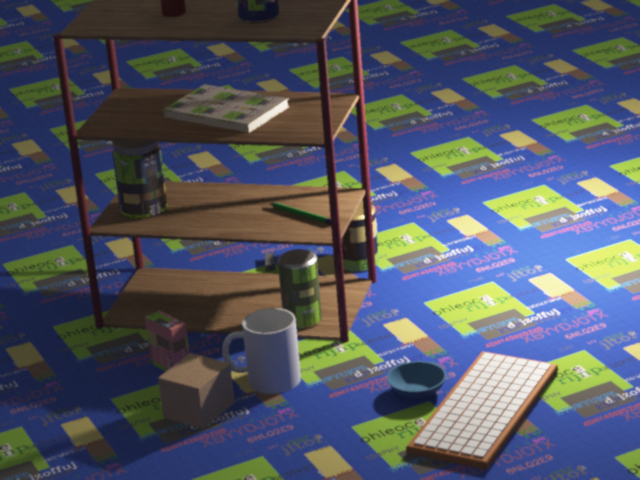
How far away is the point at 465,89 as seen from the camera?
4084mm

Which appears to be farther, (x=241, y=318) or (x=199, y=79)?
(x=199, y=79)

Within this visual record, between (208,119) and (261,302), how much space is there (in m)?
0.367

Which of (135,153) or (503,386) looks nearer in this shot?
(503,386)

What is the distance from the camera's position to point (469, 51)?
4289 mm

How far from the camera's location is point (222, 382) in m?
2.931

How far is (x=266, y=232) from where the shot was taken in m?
3.102

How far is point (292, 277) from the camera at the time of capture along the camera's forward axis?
3.114m

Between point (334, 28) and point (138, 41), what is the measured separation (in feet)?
1.552

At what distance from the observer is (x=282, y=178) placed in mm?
3735

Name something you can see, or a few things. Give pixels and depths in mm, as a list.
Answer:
- box (166, 340): 3040 mm
- pen (301, 213): 3140 mm

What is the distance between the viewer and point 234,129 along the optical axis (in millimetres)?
3049

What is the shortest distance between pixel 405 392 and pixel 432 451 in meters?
0.158

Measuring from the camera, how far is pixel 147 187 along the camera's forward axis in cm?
315.6

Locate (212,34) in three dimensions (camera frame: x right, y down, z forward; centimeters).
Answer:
(-16.9, -32.3, 294.9)

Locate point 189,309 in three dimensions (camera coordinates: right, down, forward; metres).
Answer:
(-0.226, 0.120, 3.254)

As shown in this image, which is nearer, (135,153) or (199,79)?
(135,153)

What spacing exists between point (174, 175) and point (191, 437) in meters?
1.002
